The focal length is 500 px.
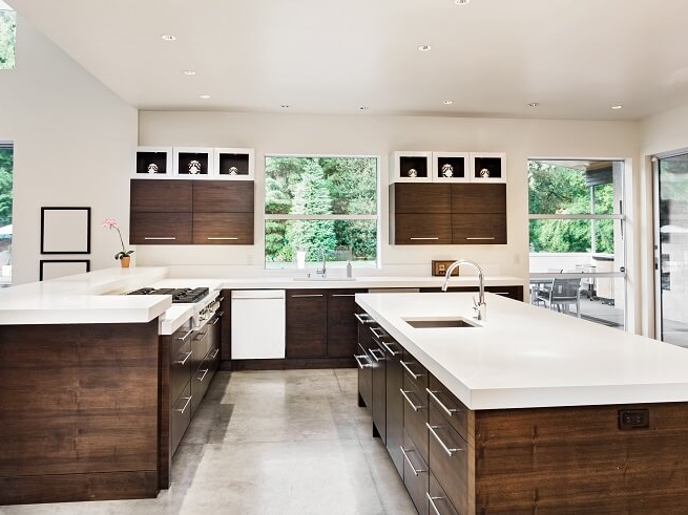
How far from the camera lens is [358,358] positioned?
149 inches

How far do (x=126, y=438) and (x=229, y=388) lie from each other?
2073 mm

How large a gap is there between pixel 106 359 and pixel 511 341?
192cm

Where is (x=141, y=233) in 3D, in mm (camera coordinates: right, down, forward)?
(-2182, -260, 5414)

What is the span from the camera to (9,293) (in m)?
2.88

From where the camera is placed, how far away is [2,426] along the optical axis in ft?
7.97

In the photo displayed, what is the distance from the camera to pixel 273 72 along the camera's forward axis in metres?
4.39

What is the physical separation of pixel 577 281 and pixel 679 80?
2.53 metres

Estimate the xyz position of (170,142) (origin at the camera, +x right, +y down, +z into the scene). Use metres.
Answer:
(-1.95, -1.30, 5.66)

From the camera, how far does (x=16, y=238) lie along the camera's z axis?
5518 millimetres

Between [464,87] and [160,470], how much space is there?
411 centimetres

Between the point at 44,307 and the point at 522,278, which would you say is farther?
the point at 522,278

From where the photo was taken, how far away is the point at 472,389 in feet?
4.60

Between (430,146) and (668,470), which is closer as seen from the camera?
(668,470)

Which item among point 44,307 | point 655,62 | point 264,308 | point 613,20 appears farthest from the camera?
point 264,308

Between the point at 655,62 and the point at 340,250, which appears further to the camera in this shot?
the point at 340,250

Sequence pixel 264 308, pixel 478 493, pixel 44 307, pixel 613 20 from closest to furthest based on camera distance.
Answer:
1. pixel 478 493
2. pixel 44 307
3. pixel 613 20
4. pixel 264 308

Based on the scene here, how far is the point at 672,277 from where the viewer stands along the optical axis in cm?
577

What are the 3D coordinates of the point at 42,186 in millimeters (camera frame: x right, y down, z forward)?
(-3329, -788, 5563)

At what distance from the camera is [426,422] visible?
196cm

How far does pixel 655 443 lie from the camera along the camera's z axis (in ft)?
4.91

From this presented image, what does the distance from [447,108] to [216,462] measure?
4330 millimetres

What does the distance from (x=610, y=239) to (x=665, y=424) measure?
5381 millimetres
